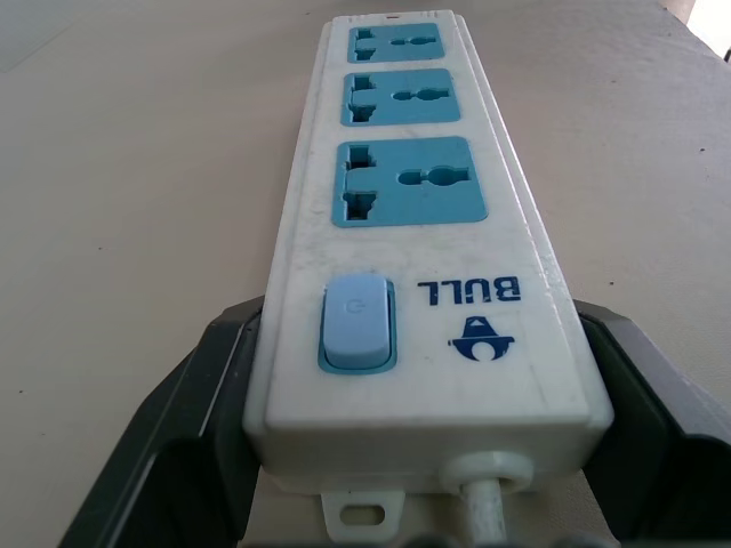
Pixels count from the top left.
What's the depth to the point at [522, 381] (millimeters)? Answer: 67 mm from the camera.
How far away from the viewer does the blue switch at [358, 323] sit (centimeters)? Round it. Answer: The blue switch at [358, 323] sits about 7 cm away.
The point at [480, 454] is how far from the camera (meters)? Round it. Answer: Maybe 0.07 m.
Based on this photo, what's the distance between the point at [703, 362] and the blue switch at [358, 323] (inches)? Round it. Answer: Looks like 4 in.
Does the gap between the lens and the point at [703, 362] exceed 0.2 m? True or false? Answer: False.
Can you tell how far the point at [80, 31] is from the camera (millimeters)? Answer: The camera is 348 mm from the point at [80, 31].
